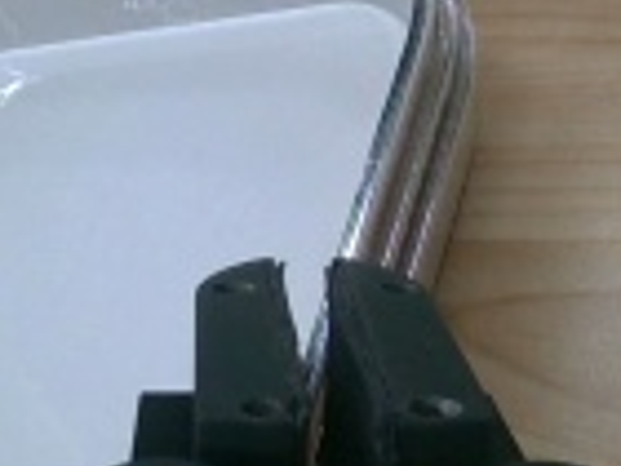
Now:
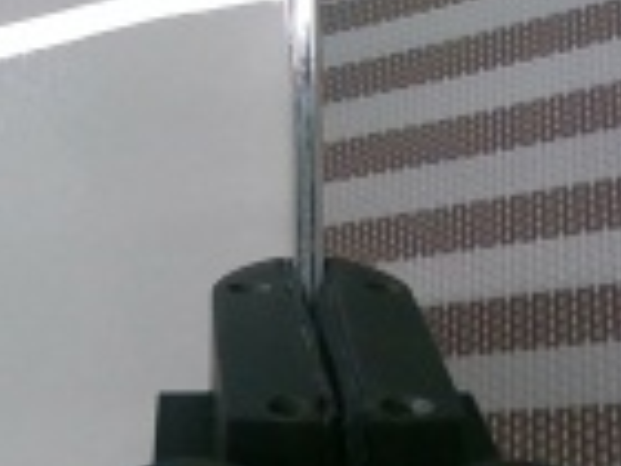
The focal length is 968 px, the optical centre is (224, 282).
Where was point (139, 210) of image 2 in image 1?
out of view
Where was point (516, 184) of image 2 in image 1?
out of view
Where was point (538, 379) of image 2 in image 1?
out of view
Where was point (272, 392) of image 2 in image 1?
on the gripper
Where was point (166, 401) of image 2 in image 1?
on the gripper
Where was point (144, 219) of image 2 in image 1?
out of view
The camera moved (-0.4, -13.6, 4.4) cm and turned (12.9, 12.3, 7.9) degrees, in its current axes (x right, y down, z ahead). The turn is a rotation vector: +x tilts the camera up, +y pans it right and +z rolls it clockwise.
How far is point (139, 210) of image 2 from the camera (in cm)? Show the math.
Match in image 1: out of view, so can't triangulate
Depth ≈ 13.8 cm
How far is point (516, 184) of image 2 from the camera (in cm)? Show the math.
Match in image 1: out of view, so can't triangulate
Depth ≈ 19.0 cm
